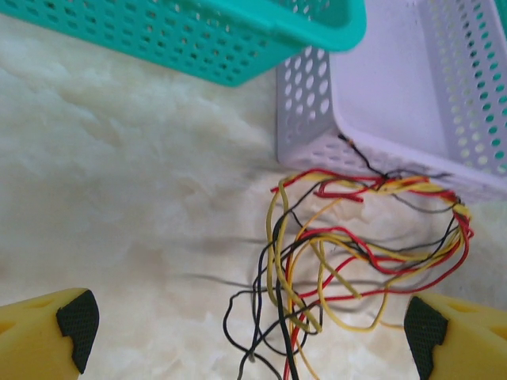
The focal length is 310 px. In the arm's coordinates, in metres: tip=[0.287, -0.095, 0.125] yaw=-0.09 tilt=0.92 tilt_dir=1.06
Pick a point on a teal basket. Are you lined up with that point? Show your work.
Teal basket: at (220, 41)
Going straight down, the gripper lands at: (162, 307)
Gap right in the picture ≈ 0.005 m
Gap up in the picture ≈ 0.153 m
Picture right, in the arm's axes = (cos(yaw), sin(yaw)) = (cos(-0.09), sin(-0.09)) = (0.996, -0.090)
Picture up, in the arm's axes = (-sin(yaw), cos(yaw)) = (0.090, 0.996)
Move = gap right × picture right + gap up × picture up = 0.005 × (0.996, -0.090) + 0.153 × (0.090, 0.996) = (0.019, 0.152) m
New position = tip + move = (0.287, -0.095) + (0.019, 0.152) = (0.306, 0.057) m
Distance to move = √(0.019² + 0.152²) = 0.153 m
Lined up (within 0.02 m)? 0.153 ≥ 0.02, so no
